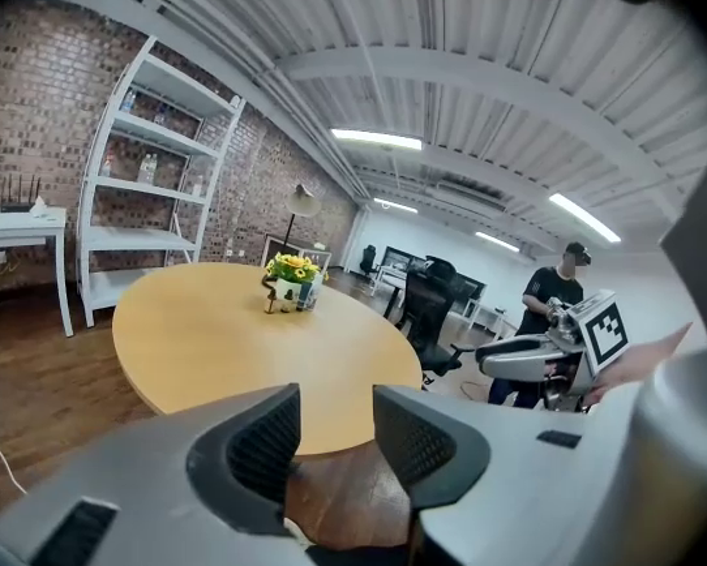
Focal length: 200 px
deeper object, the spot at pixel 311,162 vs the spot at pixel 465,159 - The spot at pixel 311,162
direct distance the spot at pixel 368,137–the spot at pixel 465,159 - 6 feet
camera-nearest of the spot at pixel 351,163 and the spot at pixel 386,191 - The spot at pixel 351,163
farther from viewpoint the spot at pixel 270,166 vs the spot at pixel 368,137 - The spot at pixel 270,166
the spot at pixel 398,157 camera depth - 10 feet
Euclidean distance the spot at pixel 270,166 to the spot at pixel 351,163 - 9 feet
